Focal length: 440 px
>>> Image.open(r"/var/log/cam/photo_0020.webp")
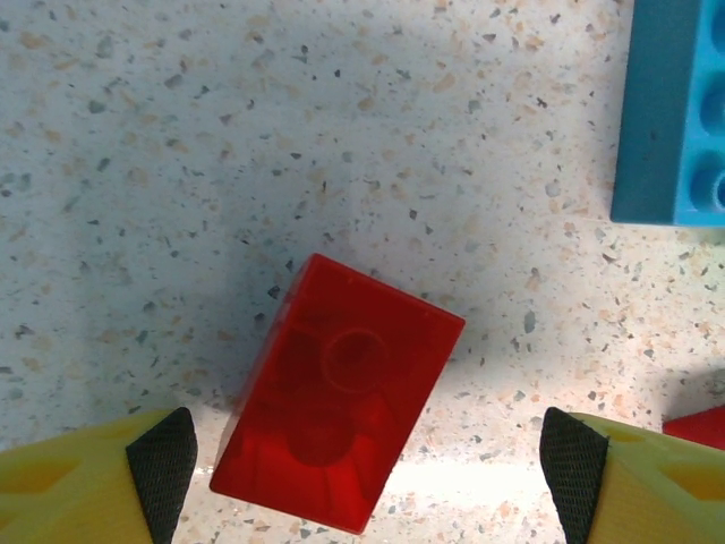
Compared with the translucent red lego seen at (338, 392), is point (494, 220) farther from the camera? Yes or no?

yes

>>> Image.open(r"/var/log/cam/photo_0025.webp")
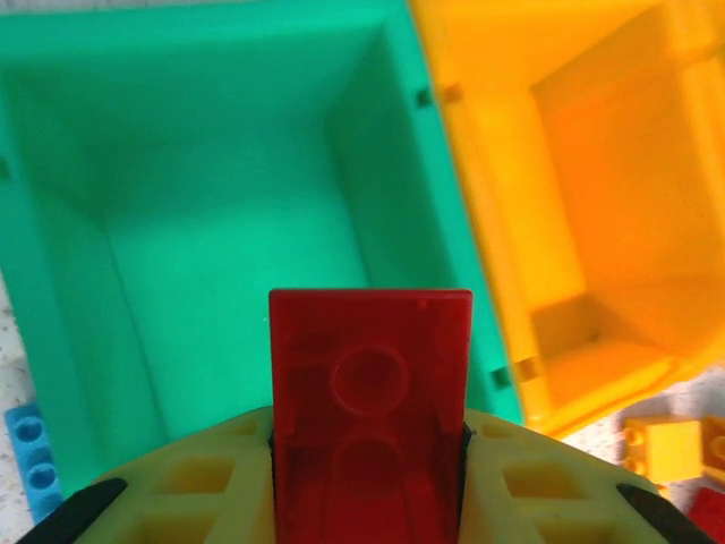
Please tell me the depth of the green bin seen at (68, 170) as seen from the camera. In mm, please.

133 mm

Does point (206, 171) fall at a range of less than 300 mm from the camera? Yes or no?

yes

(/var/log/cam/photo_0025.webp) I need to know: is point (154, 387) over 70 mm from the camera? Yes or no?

yes

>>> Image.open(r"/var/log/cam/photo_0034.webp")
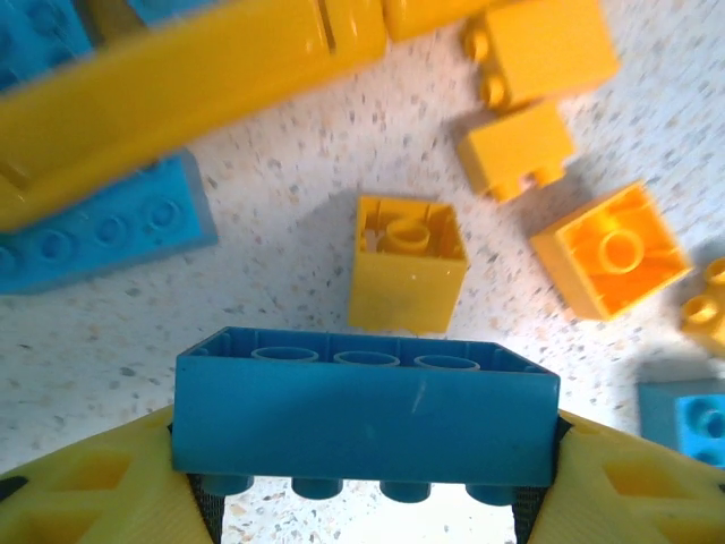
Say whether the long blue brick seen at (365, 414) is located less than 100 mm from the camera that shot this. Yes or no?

yes

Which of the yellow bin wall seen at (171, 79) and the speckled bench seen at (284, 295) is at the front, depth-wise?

the yellow bin wall

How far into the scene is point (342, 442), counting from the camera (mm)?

71 mm

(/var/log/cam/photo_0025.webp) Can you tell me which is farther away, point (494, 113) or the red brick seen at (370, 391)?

point (494, 113)

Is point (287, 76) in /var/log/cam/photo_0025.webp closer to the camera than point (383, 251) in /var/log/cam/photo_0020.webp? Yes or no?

no

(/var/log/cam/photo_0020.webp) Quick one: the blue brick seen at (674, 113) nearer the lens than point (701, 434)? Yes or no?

yes

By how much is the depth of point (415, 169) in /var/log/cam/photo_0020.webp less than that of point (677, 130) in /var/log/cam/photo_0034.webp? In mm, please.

57 mm

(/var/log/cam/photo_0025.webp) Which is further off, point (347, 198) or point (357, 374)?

point (347, 198)

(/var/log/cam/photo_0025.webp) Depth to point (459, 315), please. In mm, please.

69 mm

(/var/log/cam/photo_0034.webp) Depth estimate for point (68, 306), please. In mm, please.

145 mm

